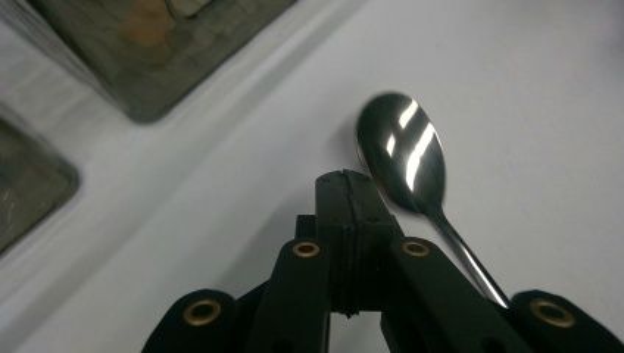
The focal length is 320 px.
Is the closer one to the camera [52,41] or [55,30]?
[55,30]

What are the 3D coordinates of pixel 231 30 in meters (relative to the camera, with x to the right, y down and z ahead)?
(-0.037, -0.067, 0.145)

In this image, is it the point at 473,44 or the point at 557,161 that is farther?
the point at 473,44

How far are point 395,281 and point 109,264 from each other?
4.14 inches

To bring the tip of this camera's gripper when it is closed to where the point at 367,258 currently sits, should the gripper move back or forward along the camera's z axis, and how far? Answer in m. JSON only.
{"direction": "back", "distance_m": 0.038}

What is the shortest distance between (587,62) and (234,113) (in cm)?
17.8

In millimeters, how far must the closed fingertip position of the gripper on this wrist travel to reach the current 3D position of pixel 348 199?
27

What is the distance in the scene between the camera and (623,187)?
13.3cm

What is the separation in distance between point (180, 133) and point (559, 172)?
16.4 cm

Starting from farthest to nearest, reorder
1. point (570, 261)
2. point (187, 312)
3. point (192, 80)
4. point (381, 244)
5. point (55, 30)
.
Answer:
1. point (192, 80)
2. point (570, 261)
3. point (55, 30)
4. point (381, 244)
5. point (187, 312)

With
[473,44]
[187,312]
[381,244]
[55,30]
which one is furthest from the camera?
[473,44]

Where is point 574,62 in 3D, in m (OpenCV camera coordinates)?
(0.133, -0.058, 0.161)

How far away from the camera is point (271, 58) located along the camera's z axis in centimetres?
15.8

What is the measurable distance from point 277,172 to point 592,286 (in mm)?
125

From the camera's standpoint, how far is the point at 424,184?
125mm

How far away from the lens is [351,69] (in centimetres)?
15.6

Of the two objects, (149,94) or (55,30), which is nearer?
(55,30)

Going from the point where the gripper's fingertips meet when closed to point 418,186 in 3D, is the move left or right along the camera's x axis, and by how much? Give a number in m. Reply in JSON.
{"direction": "right", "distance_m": 0.032}

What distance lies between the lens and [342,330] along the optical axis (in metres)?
0.108

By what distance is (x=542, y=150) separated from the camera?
0.139 m

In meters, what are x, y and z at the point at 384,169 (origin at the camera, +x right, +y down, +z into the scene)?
(0.028, -0.003, 0.125)

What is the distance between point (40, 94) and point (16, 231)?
6.9cm

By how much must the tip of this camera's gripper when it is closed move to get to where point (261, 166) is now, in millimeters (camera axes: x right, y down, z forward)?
(-31, -11, 20)

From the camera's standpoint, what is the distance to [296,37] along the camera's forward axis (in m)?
0.164

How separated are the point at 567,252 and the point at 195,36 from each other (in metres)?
0.169

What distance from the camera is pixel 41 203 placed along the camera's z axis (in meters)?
0.117

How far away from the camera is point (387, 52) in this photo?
0.161m
